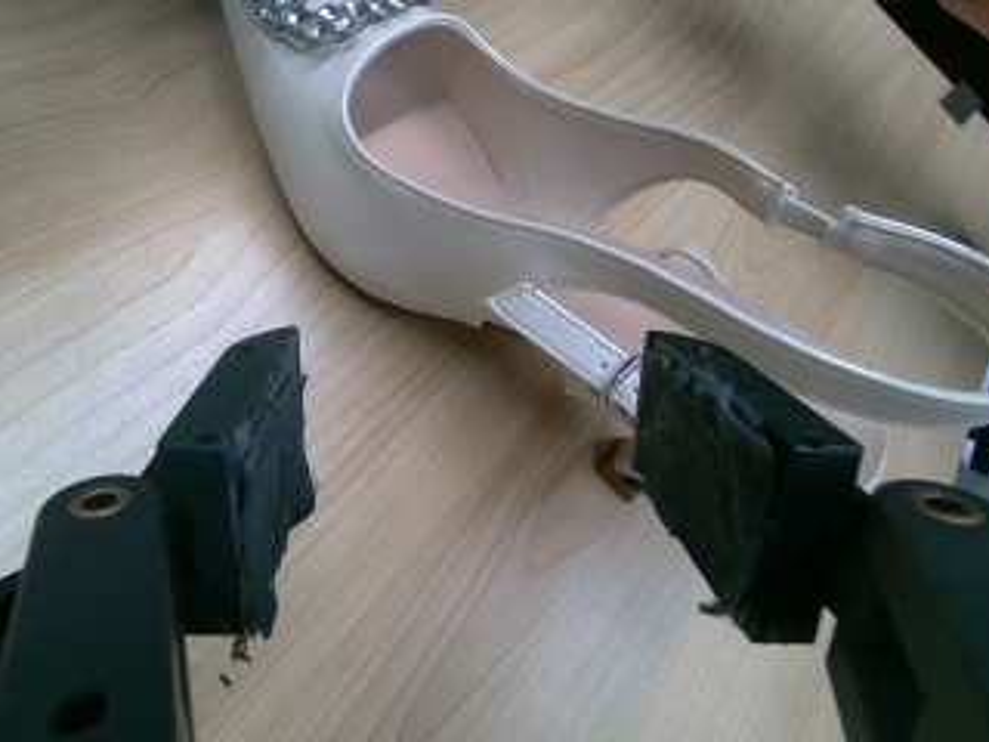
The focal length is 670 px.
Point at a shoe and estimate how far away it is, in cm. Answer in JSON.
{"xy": [452, 171], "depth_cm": 22.6}
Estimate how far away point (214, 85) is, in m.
0.210
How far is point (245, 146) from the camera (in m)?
0.206
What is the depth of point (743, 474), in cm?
7.8
